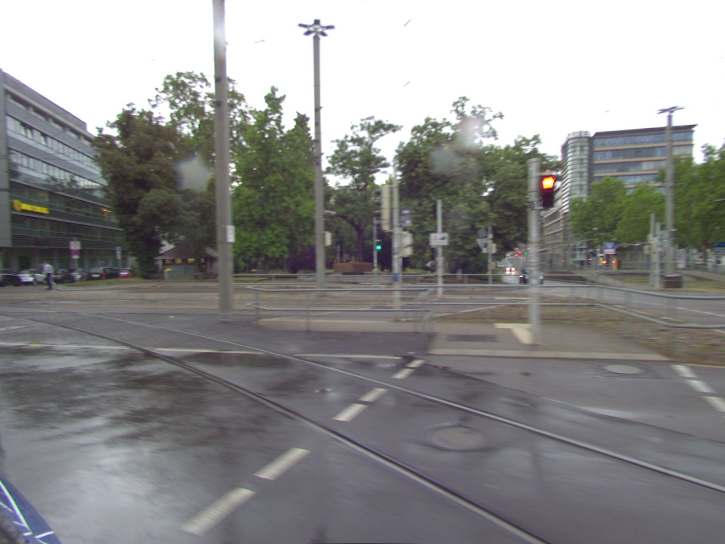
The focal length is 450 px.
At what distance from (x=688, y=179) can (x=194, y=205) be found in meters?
51.5

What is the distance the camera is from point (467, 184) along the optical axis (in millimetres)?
35721

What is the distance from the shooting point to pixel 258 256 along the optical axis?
3426cm

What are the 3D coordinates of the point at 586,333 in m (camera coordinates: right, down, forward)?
(4.70, 1.25, 9.46)

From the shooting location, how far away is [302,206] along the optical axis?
1307 inches

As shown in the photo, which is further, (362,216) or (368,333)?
(362,216)

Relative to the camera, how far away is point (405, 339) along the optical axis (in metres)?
9.12

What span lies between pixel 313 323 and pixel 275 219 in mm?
24119

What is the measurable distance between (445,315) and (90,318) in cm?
1121

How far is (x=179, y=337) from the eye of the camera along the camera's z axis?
33.7ft

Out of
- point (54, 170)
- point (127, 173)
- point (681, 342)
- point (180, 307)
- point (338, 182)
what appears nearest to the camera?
point (681, 342)

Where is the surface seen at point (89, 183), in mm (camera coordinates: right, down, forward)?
(-36565, -11570, 60996)

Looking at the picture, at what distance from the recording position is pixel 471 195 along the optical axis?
32290mm

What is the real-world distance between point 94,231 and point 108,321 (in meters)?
57.8

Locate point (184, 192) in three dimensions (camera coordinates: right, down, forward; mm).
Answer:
(-14115, -6100, 36060)

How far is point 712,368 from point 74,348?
430 inches

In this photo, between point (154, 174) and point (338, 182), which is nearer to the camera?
point (154, 174)

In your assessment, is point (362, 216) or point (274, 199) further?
point (362, 216)

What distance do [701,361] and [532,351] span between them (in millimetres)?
2403

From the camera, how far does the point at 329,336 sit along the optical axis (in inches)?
386

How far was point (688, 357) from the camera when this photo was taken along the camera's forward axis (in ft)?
22.8

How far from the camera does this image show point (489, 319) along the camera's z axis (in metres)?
13.1

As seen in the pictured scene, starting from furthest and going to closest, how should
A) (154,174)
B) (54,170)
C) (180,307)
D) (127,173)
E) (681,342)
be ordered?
(54,170) → (154,174) → (127,173) → (180,307) → (681,342)
